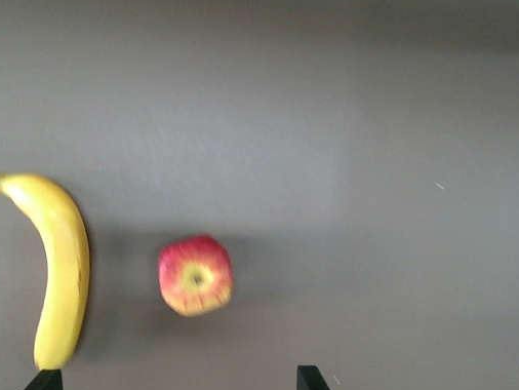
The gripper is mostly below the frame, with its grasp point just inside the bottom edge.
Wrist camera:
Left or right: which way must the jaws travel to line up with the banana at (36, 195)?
Left.
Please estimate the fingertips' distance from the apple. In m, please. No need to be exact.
0.17m.
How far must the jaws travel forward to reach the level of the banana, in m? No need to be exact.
0.20m.
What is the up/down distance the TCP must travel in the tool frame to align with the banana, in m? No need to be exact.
0.07m up.
